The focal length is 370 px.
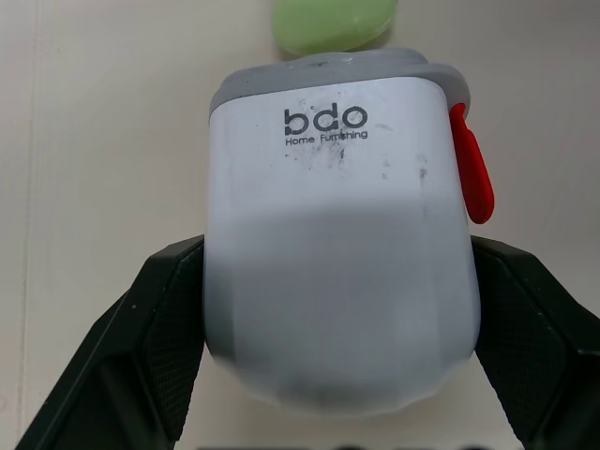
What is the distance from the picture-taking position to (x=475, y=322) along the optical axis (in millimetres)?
75

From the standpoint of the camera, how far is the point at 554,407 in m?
0.061

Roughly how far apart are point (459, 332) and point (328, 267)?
2.9 cm

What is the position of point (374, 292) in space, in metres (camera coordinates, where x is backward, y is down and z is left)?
(-0.073, 0.013, -0.014)

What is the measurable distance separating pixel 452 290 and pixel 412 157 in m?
0.029

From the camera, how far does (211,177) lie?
0.090 metres

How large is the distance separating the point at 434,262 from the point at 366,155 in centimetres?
2.7

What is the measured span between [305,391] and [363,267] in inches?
1.07

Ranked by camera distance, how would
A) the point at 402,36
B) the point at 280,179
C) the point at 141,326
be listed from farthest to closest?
the point at 402,36, the point at 280,179, the point at 141,326

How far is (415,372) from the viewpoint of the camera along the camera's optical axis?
71mm

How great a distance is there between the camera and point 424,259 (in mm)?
74

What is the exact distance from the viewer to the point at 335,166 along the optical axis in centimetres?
8.2

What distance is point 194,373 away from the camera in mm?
81

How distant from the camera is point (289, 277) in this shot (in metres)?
0.076

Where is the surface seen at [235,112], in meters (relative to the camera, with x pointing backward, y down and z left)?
(-0.092, -0.028, 0.017)

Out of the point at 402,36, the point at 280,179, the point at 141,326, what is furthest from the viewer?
the point at 402,36

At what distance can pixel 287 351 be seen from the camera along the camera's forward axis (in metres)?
0.073

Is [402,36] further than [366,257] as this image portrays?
Yes

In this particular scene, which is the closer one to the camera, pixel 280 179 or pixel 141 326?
pixel 141 326

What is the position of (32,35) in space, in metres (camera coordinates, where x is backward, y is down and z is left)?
(-0.205, -0.107, 0.152)

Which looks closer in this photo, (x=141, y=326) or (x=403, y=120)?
(x=141, y=326)

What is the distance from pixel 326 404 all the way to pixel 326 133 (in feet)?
0.190
